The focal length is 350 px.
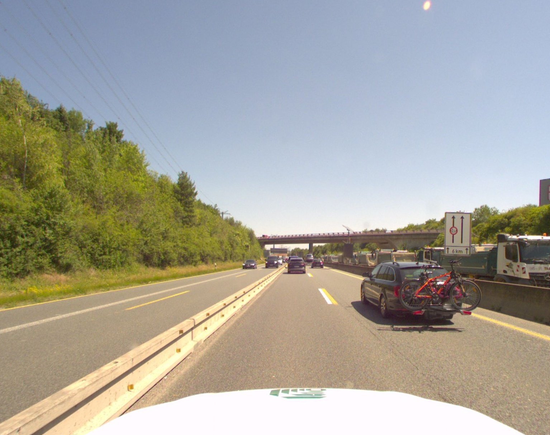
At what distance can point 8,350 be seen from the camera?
19.2 ft

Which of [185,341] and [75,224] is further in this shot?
[75,224]

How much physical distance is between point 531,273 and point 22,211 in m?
23.1

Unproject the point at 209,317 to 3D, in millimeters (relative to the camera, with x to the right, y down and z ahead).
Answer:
(-1318, 2020, 6973)

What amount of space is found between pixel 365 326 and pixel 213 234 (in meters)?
60.7

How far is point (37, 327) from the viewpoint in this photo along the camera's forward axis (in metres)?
7.91

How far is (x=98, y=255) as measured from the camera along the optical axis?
23429 mm

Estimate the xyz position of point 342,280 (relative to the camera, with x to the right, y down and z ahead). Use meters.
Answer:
(4.57, 4.21, 22.84)

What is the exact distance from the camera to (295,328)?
7268mm

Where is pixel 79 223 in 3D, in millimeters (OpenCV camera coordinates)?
(-12038, 474, 22346)

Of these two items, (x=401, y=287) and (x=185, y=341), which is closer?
(x=185, y=341)

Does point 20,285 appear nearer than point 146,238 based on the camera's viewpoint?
Yes

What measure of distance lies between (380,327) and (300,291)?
341 inches

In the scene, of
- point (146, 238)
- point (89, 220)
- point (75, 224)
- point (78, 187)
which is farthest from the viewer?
point (146, 238)

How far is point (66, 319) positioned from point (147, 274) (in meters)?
19.6

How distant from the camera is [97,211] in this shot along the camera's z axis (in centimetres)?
2594

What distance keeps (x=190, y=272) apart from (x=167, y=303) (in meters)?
21.0

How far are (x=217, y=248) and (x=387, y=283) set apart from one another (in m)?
48.5

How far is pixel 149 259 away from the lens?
31.7 metres

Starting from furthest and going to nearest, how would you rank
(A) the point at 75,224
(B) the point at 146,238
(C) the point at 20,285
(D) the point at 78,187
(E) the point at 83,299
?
(B) the point at 146,238 → (D) the point at 78,187 → (A) the point at 75,224 → (C) the point at 20,285 → (E) the point at 83,299

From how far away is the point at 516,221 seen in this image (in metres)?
57.7

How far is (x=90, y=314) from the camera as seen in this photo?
9.53 meters

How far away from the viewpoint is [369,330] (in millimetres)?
6973
